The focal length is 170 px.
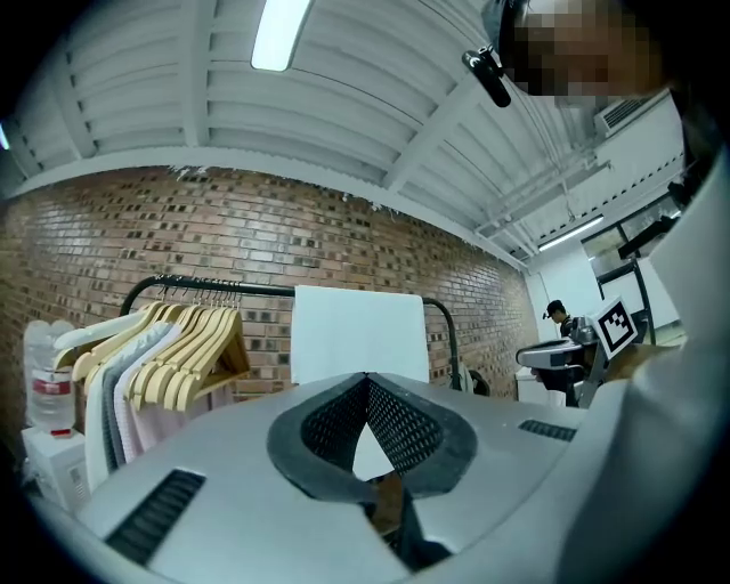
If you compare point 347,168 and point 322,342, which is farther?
point 347,168

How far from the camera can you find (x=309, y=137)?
110.7 cm

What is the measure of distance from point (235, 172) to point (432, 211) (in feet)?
5.968

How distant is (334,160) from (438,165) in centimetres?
100.9

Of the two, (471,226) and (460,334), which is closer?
(460,334)

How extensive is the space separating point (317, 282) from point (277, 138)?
130.5 centimetres

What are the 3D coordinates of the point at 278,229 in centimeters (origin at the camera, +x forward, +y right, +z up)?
(87.6, -46.3, 33.2)

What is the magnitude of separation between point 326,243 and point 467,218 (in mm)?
2202

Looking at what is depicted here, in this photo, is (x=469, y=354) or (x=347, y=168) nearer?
(x=469, y=354)

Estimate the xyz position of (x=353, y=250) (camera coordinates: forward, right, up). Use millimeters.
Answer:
(1056, -58, 244)

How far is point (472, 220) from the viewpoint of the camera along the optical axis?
2.176m

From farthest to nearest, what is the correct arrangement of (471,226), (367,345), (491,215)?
(471,226) → (491,215) → (367,345)

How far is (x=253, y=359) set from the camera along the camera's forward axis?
0.640m

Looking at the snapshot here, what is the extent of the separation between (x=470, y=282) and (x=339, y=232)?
1.405 metres

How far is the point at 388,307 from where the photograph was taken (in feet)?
1.693

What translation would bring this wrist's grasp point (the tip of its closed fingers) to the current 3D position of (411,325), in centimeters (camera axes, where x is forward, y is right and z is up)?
(42.1, 14.8, -6.2)

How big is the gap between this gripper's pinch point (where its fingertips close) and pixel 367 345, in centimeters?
35.4

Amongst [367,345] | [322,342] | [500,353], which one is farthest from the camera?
[500,353]

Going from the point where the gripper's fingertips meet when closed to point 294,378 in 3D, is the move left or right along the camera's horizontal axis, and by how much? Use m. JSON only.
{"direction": "left", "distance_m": 0.164}

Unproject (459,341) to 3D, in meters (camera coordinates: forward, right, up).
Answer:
(1.240, 0.773, -0.418)

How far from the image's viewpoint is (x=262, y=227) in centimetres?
83.7

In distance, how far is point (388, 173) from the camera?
4.860ft

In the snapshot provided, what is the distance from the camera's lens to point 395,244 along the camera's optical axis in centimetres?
124.9

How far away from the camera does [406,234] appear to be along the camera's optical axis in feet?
4.439

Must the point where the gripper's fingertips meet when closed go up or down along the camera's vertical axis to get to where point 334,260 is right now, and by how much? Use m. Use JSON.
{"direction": "up", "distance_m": 0.220}

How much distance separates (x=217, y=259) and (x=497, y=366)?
242.1 centimetres

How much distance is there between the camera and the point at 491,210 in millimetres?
1875
